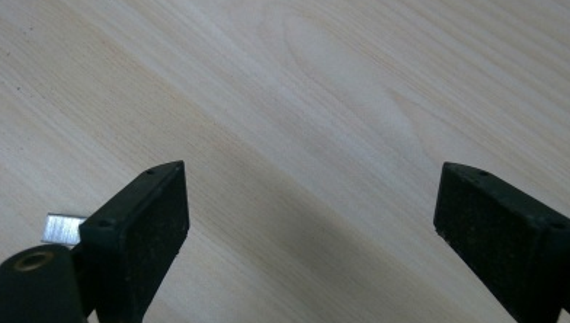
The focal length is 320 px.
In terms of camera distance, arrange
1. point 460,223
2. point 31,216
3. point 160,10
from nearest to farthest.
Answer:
point 460,223 < point 31,216 < point 160,10

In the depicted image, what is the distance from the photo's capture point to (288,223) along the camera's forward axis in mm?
151

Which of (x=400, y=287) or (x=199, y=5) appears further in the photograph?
(x=199, y=5)

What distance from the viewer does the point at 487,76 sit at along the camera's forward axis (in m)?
0.170

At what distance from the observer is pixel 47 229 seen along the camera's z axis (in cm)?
13.9

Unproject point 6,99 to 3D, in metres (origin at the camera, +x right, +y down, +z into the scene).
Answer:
(-0.139, -0.031, 0.156)

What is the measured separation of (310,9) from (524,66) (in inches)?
4.80

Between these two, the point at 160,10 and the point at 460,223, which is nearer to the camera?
the point at 460,223

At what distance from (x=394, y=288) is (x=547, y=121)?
0.122 metres

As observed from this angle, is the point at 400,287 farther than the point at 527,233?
Yes

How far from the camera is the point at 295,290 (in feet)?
0.479

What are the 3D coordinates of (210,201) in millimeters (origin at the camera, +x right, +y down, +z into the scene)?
(-36, 19, 152)

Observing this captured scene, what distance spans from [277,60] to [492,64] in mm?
118

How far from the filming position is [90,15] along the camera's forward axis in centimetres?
16.7

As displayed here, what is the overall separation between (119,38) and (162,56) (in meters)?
0.025

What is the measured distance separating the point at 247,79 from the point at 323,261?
9.8cm

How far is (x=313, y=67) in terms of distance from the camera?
0.167 meters

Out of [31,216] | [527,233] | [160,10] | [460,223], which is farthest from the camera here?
[160,10]

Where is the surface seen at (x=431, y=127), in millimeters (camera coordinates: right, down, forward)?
(76, -18, 164)

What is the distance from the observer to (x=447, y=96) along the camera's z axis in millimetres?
167

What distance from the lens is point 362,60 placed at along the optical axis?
16.9 cm

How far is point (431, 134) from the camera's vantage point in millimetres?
163

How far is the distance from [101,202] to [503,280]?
0.518ft
